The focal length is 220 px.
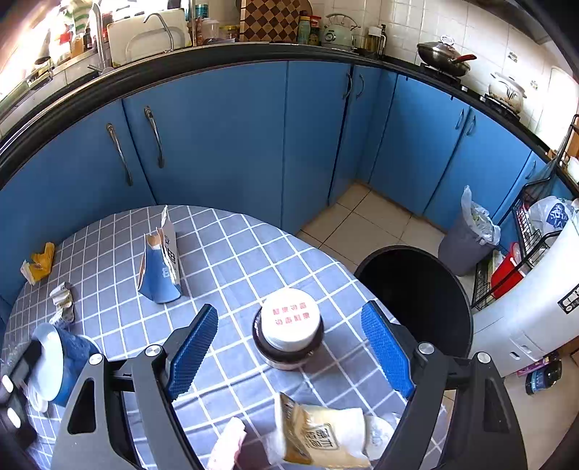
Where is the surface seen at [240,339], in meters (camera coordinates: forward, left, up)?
(0.162, 0.038, -0.074)

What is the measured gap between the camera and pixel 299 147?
642mm

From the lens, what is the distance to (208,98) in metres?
0.31

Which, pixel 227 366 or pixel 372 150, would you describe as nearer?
pixel 227 366

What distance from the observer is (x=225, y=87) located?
1.068 ft

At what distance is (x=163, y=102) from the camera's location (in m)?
0.25

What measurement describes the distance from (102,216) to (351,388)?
0.41 m

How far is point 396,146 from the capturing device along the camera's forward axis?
98.9 centimetres

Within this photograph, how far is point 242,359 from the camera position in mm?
152

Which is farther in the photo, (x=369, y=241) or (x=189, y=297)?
(x=369, y=241)

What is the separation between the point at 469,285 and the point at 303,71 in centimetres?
120.9

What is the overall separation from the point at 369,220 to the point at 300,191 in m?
0.51

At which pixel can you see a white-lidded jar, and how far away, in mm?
(291,327), 103 mm

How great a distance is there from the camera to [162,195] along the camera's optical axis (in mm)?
357

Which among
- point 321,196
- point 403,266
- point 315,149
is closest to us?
point 403,266

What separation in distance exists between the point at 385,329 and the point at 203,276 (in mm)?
163

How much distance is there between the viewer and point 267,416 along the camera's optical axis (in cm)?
12.5

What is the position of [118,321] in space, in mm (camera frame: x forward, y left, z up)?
(155, 162, -71)
